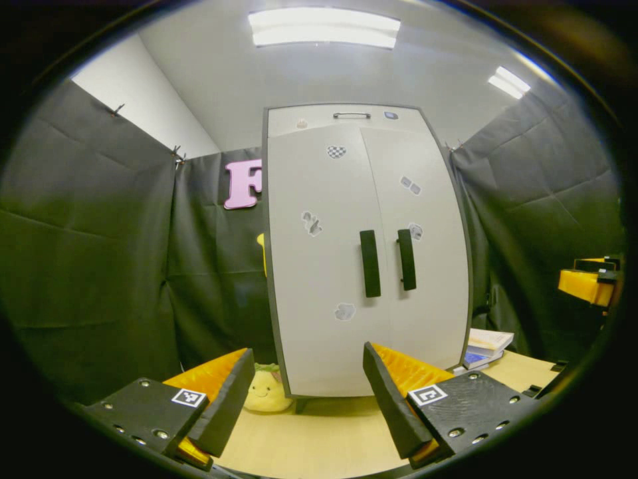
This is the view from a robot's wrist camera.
In this image, the depth of pixel <292, 317> is roughly 48.0 centimetres.
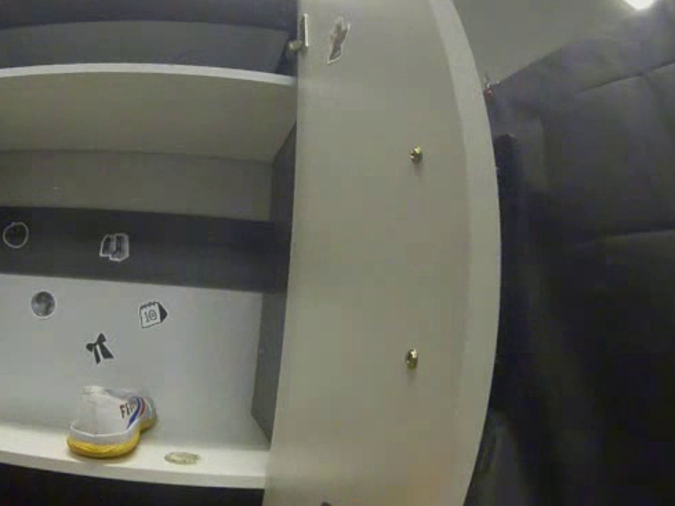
In this image, the depth of pixel <363, 80> is roughly 27.1 centimetres.
